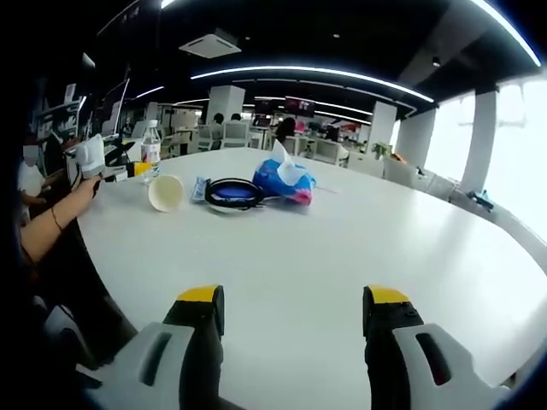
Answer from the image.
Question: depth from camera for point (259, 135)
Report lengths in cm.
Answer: It's about 336.0 centimetres away.

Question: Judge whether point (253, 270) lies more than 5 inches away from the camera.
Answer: yes

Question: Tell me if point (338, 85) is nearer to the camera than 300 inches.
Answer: yes

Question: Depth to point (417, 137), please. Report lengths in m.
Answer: About 3.604 metres.

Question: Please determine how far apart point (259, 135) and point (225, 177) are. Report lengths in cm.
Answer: Somewhere around 315.6 centimetres.

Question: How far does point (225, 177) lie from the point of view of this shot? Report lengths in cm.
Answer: The camera is 53.4 centimetres from point (225, 177).

